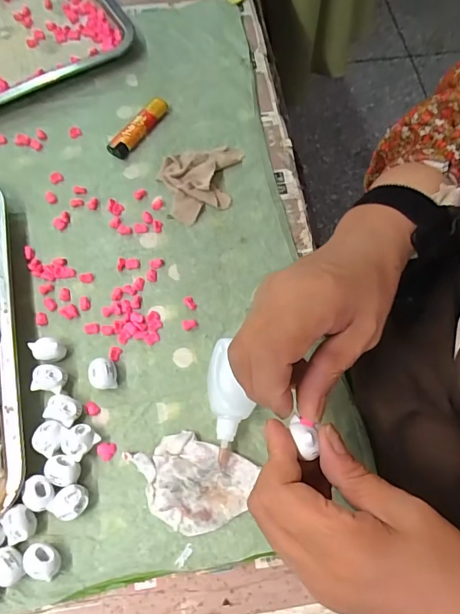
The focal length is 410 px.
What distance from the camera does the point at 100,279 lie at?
38.7 cm

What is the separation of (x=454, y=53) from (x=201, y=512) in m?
1.737

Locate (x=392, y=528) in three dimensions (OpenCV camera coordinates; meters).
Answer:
(0.082, 0.112, 0.195)

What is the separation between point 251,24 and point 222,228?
10.79 inches

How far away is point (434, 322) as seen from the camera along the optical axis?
321 millimetres

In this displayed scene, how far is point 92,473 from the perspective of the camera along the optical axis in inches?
12.31

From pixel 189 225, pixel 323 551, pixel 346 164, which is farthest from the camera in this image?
pixel 346 164

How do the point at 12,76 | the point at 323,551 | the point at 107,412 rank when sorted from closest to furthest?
1. the point at 323,551
2. the point at 107,412
3. the point at 12,76

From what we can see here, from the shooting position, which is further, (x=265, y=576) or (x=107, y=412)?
(x=107, y=412)

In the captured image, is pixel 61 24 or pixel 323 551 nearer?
pixel 323 551

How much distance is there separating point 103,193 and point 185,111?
131 mm

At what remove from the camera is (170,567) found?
0.922ft

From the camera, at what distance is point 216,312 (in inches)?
14.61

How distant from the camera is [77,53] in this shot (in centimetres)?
49.0

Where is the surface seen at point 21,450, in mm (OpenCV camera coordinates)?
(-157, 108, 303)

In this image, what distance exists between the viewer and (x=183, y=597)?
0.902 ft

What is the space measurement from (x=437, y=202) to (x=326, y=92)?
48.06 inches

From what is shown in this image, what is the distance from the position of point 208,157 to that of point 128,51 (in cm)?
16.4

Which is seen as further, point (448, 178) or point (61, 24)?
point (61, 24)

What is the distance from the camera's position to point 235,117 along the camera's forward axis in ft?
1.514

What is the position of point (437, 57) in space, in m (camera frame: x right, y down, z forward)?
(0.698, -0.826, 1.481)

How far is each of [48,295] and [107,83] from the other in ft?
0.824

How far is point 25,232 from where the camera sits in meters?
0.406
